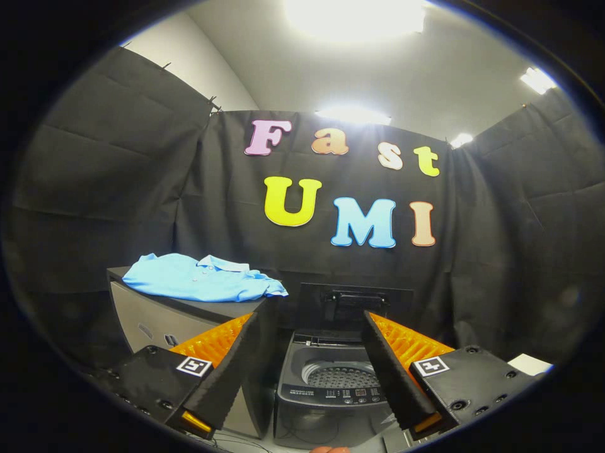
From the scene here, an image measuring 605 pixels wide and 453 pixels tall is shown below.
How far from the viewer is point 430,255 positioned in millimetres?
1007

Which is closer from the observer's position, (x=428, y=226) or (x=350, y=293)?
(x=350, y=293)

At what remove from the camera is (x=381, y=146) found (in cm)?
115.8

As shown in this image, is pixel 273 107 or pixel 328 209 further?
pixel 273 107

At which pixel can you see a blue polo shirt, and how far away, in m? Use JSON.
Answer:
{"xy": [203, 278], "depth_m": 0.406}

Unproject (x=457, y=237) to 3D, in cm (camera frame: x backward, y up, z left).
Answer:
(-95.5, -7.3, -92.4)

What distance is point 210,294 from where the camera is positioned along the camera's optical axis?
1.104 feet

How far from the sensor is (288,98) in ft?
7.881

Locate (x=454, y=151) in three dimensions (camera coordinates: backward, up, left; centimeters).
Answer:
(-112.1, 67.0, -114.5)

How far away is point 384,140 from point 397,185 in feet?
1.283

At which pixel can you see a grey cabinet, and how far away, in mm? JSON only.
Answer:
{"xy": [171, 321], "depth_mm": 267}

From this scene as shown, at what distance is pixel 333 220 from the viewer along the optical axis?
108.4 centimetres

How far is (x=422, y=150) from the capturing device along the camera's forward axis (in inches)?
45.21

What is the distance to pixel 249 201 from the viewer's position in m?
1.073

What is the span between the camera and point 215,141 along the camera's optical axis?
1070 millimetres

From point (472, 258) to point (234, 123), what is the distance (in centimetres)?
172.9

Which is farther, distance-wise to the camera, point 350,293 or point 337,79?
point 337,79

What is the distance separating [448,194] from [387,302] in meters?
0.994

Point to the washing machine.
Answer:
(335, 392)

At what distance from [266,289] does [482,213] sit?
1.236m
